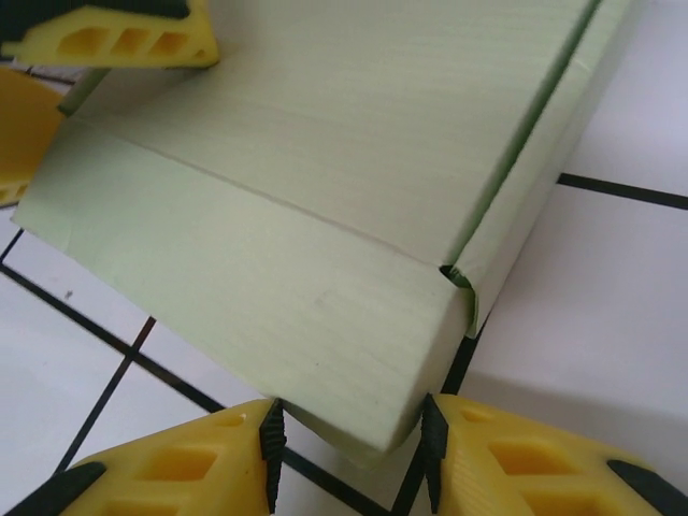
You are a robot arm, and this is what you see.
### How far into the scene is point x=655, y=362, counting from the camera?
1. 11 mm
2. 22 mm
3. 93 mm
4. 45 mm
3

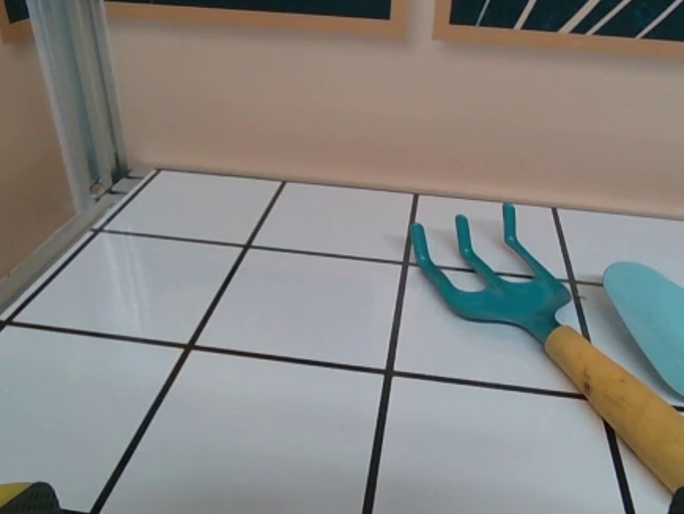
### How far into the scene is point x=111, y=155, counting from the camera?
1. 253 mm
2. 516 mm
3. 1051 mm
2

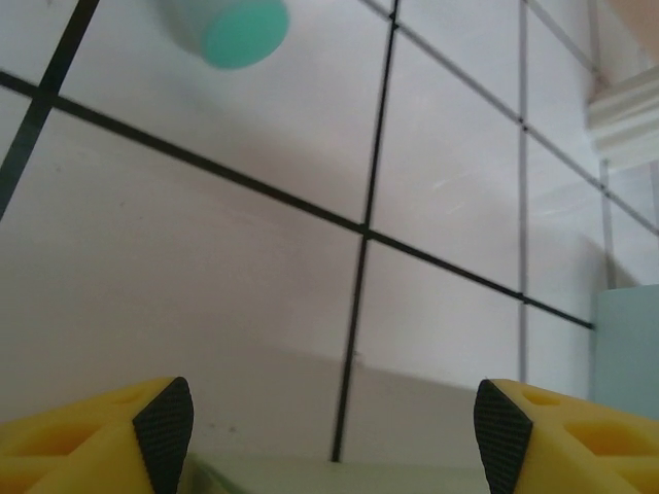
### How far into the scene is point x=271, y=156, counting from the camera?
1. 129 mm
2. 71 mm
1

